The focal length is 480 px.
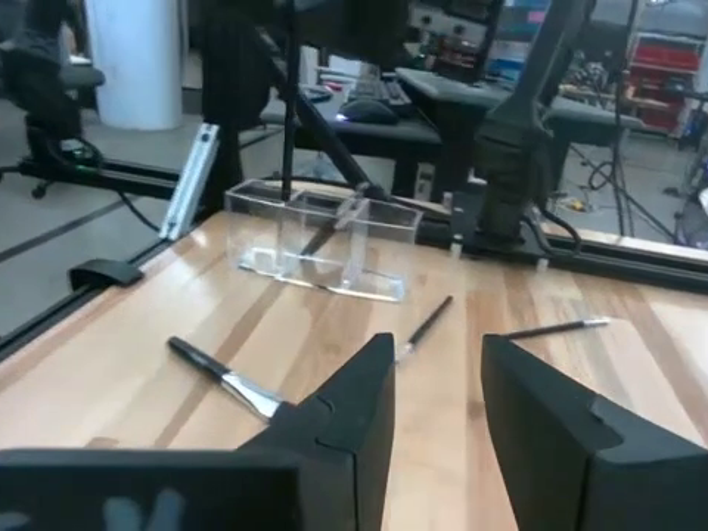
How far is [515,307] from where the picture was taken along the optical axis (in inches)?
18.75

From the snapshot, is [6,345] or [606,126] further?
[606,126]

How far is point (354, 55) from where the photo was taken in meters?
0.29

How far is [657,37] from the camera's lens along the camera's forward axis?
408.9 cm

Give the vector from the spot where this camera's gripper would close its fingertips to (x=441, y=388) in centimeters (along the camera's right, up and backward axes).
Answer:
(4.7, -7.3, -24.7)

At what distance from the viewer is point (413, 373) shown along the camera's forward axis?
36.9cm

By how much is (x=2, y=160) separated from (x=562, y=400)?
13.109 ft

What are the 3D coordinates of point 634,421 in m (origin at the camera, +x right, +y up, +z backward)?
(0.039, -0.022, -0.063)

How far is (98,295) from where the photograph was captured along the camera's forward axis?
42.5 centimetres

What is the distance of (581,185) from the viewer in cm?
411.6

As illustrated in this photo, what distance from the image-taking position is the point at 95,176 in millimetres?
662

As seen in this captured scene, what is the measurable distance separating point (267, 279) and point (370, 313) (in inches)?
4.41

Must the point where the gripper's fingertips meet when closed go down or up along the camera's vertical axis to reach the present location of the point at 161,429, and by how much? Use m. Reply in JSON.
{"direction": "down", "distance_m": 0.081}

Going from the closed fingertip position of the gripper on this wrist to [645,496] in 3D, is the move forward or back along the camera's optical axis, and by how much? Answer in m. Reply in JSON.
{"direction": "back", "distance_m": 0.062}

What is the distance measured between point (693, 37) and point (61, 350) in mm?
5170

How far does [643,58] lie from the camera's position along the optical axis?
420.3 cm

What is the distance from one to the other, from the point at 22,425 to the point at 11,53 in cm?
50.9

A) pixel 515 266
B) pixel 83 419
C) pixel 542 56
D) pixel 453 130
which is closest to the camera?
pixel 83 419

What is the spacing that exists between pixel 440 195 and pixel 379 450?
3.093ft

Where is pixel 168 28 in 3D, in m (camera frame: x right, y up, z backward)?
(-1.354, 1.742, -3.631)

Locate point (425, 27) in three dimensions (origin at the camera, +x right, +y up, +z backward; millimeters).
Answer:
(43, 142, -283)

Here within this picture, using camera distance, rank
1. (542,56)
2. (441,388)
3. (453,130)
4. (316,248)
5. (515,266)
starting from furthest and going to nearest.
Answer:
(453,130)
(515,266)
(542,56)
(316,248)
(441,388)

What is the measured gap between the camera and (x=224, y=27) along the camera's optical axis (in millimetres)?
538

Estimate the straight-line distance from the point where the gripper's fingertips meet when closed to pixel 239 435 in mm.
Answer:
228

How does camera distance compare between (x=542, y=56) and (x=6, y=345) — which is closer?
(x=6, y=345)

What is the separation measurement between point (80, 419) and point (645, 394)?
407 millimetres

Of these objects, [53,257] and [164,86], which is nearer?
[53,257]
